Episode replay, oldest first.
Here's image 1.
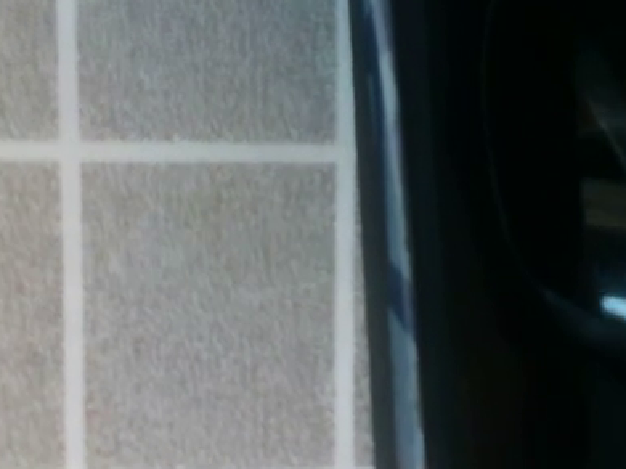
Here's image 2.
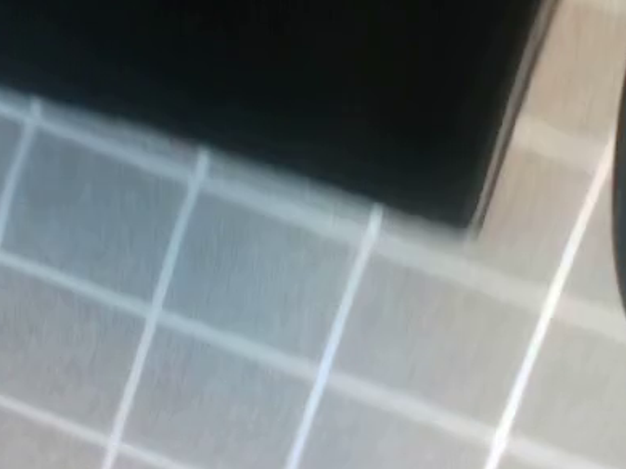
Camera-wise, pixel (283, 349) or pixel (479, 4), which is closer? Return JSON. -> {"value": "pixel (479, 4)"}
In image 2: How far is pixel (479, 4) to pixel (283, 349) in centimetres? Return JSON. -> {"value_cm": 10.3}
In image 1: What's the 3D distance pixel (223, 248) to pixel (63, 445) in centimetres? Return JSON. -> {"value_cm": 3.8}
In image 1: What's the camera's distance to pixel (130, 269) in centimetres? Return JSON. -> {"value_cm": 14.4}
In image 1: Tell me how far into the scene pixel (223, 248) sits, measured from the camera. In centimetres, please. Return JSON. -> {"value_cm": 14.4}
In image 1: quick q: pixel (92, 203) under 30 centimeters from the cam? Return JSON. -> {"value": true}
